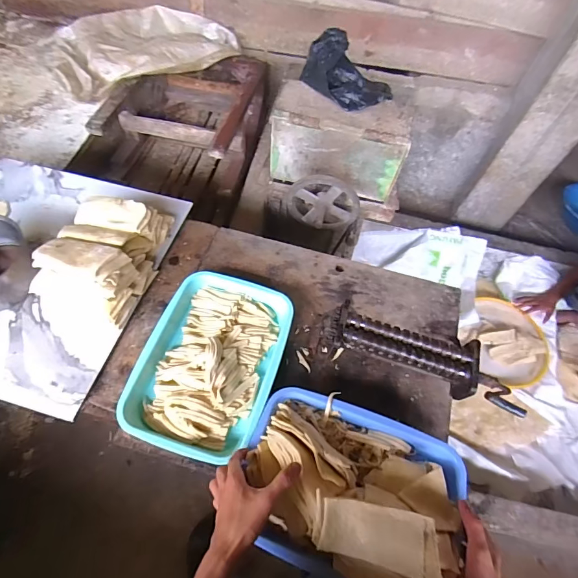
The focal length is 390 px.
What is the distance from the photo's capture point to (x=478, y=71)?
1.578 meters

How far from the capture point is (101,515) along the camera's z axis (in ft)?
4.292

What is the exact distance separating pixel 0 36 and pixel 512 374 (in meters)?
2.432

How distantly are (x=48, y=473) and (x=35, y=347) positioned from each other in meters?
0.931

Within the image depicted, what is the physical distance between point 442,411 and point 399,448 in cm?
13.0

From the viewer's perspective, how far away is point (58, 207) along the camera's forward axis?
2.814 ft

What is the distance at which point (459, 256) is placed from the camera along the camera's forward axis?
170.6 centimetres

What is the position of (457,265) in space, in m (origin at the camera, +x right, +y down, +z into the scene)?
(0.742, -0.104, 1.708)

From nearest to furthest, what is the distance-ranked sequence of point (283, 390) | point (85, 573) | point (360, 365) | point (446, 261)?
1. point (283, 390)
2. point (360, 365)
3. point (85, 573)
4. point (446, 261)

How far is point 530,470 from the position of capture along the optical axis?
136.2 centimetres

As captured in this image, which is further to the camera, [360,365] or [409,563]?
[360,365]

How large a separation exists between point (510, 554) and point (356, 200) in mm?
1327

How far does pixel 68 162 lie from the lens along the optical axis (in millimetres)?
1237

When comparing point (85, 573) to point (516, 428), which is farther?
point (516, 428)

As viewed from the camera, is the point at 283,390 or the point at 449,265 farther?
the point at 449,265

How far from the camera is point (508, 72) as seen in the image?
1565 millimetres

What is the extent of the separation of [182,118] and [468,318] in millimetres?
1444

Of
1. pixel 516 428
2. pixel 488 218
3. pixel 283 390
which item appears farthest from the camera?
pixel 488 218

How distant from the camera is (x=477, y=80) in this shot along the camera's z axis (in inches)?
63.11

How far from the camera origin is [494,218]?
6.322ft

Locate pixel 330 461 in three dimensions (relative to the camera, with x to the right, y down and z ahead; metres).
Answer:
(0.059, 0.243, 0.544)

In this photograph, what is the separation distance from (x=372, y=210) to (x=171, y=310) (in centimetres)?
69.0

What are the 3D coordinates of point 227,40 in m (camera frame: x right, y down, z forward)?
(-0.249, -1.001, 1.560)
